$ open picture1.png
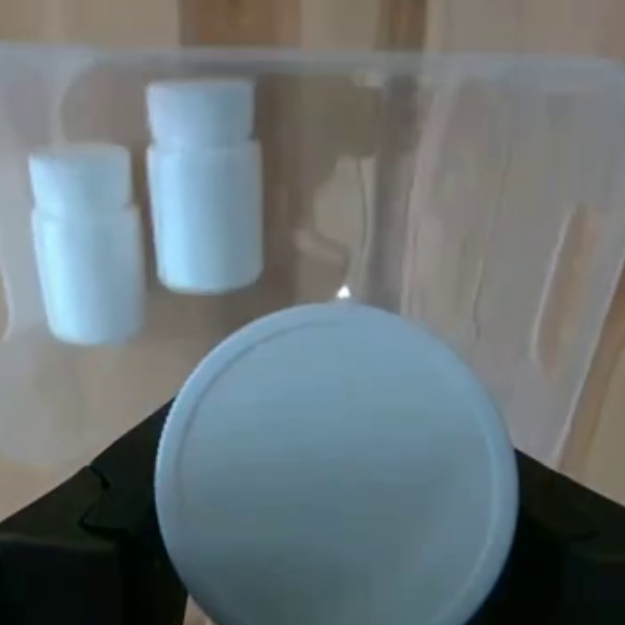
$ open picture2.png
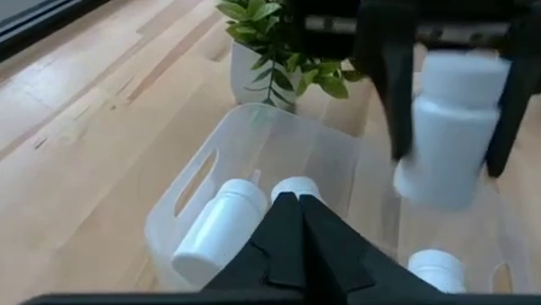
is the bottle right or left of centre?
Right.
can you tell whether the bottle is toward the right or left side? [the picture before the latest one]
Left.
